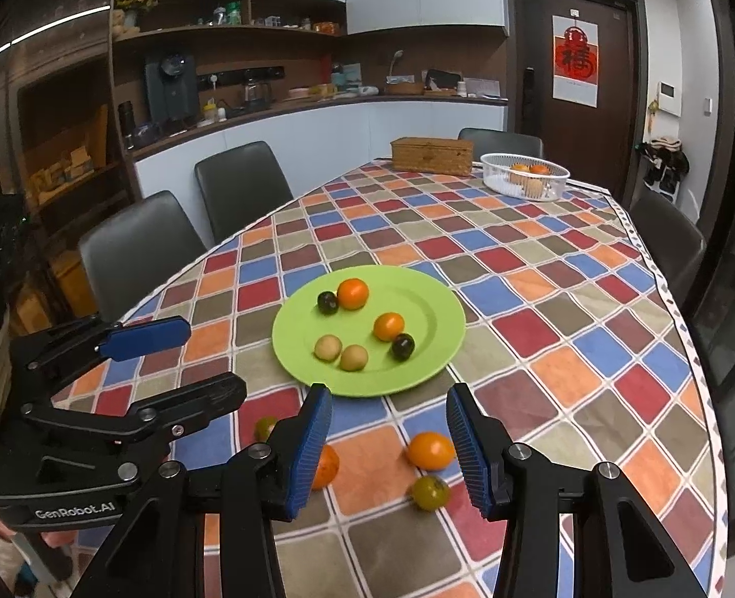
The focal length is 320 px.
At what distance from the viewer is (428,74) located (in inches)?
67.32

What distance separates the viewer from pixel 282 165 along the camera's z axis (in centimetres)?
134.7

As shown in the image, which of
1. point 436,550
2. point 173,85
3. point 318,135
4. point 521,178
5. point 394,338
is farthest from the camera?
point 318,135

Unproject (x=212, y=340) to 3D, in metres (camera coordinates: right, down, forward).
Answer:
(-0.203, 0.053, 0.377)

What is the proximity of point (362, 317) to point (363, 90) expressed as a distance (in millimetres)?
2062

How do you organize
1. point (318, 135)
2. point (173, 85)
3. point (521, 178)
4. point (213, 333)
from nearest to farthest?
point (213, 333)
point (521, 178)
point (173, 85)
point (318, 135)

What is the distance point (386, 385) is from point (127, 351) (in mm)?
213

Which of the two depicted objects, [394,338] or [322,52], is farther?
[322,52]

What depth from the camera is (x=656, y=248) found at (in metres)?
0.46

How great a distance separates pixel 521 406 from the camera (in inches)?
10.29

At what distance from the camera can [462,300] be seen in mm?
398

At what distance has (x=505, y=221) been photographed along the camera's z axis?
23.44 inches

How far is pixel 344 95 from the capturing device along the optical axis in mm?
1864

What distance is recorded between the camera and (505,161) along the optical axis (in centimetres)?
84.7

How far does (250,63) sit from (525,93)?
1.80m

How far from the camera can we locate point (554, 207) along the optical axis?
66.0 centimetres

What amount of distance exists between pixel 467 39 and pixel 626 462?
229.6 cm

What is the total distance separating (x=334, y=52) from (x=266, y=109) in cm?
120.4

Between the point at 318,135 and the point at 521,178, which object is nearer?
the point at 521,178

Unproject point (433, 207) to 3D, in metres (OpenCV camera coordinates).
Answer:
(0.144, -0.201, 0.668)

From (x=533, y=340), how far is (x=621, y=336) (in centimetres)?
13.7

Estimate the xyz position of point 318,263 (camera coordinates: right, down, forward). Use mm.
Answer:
(-80, -58, 507)

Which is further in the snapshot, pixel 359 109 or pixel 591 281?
pixel 359 109
